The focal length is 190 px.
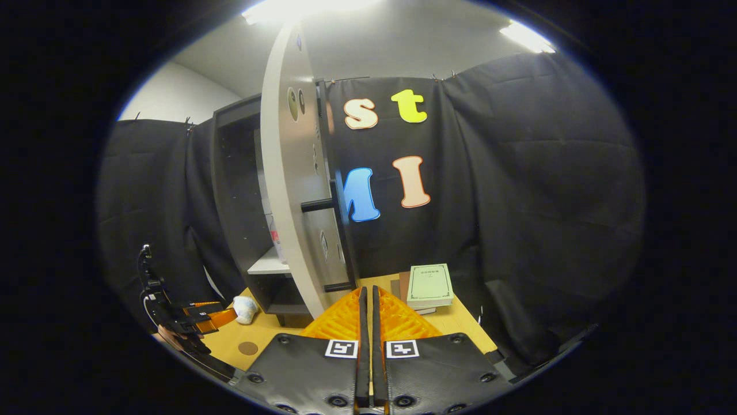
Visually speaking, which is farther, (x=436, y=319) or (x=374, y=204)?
(x=374, y=204)

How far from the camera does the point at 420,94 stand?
1.229 ft

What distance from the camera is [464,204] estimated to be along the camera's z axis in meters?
0.40

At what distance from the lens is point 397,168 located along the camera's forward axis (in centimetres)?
38.2

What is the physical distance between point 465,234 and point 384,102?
416mm

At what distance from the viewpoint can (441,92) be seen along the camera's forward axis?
375mm

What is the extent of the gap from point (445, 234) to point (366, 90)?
44.1 cm

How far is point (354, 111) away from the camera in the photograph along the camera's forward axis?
35.8 centimetres

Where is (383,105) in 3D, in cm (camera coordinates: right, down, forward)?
(3.3, -28.7, 36.9)

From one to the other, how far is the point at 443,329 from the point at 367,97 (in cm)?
53.3

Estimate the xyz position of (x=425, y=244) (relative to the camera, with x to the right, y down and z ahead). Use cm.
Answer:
(13.1, 8.5, 40.8)

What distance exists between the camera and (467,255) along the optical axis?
416 mm

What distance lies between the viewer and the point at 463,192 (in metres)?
0.39

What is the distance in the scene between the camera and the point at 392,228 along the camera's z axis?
0.39m

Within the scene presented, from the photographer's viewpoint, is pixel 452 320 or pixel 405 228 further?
pixel 405 228

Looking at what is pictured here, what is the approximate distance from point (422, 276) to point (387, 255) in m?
0.15
